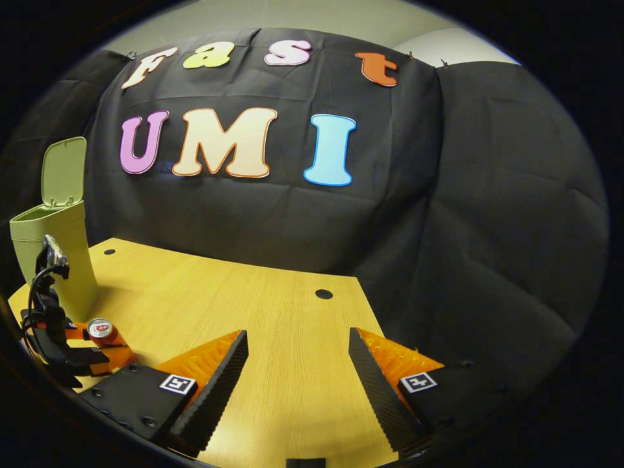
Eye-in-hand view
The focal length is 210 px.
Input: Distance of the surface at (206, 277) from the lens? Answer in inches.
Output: 23 inches.
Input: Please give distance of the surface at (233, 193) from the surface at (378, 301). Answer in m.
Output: Looks like 0.75 meters.
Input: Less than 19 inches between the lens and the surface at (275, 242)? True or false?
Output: false
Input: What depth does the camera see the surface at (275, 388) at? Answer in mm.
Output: That's 263 millimeters.
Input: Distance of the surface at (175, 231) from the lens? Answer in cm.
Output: It's roughly 67 centimeters from the lens.
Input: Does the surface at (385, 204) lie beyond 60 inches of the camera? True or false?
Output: false
